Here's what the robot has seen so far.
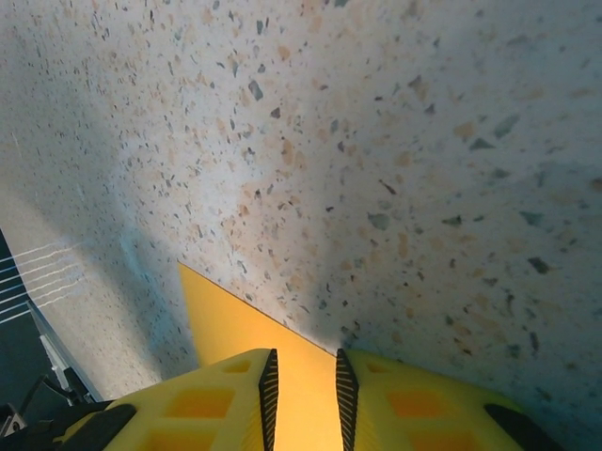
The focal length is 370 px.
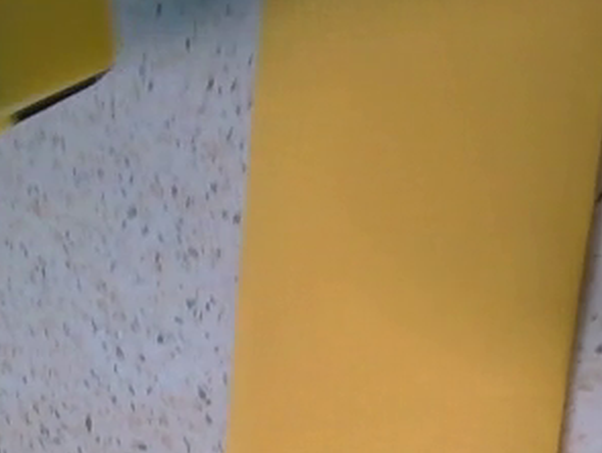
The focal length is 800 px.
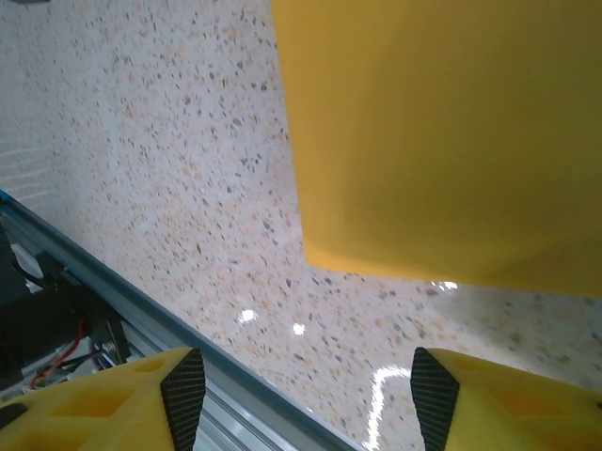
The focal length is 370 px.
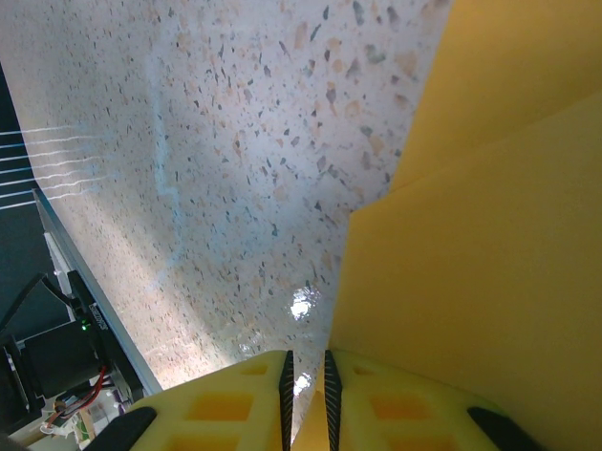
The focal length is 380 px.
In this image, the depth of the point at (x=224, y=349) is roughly one hundred fifty-two millimetres.
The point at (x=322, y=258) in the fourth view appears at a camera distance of eighty-eight millimetres.
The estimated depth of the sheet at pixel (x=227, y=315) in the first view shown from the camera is one hundred twenty-nine millimetres.
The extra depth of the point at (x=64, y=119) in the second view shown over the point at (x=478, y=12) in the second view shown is one hundred three millimetres.
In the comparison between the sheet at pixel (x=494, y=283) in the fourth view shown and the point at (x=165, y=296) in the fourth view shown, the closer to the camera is the sheet at pixel (x=494, y=283) in the fourth view shown.
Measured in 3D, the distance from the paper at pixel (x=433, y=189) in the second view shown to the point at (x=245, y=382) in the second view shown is seventy-seven millimetres.
